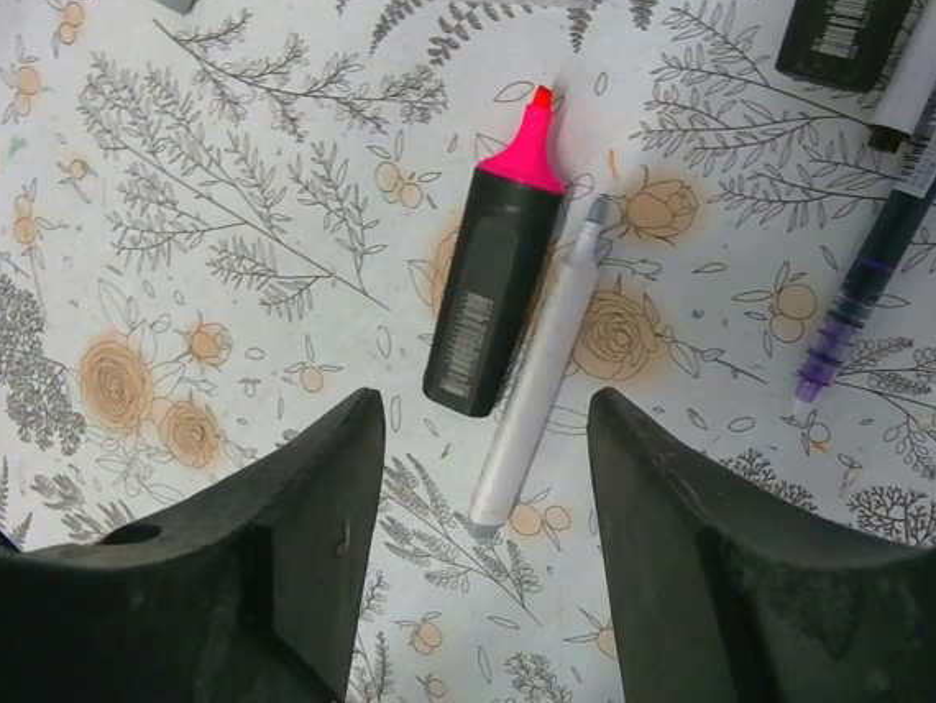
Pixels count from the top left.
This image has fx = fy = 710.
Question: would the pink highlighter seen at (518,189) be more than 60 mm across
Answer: No.

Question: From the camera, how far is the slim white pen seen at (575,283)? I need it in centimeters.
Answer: 20.3 cm.

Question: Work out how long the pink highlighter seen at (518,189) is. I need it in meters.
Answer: 0.098 m.

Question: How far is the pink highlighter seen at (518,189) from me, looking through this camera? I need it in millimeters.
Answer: 198 mm.

